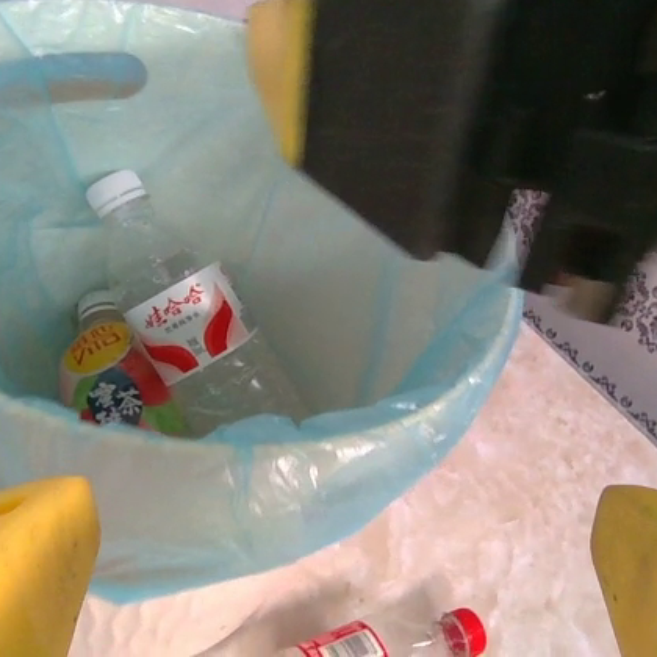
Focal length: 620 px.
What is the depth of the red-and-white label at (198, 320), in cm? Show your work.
Real size ≈ 5.9 cm
Edges: (145, 350), (237, 299)
Size in the image = sqrt((237 - 145)^2 + (350 - 299)^2) = 105 px
Depth = focal length * real size / size in the image = 620 * 5.9 / 105 = 34.8 cm
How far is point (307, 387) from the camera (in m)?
0.40
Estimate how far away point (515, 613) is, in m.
0.47
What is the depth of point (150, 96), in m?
0.35
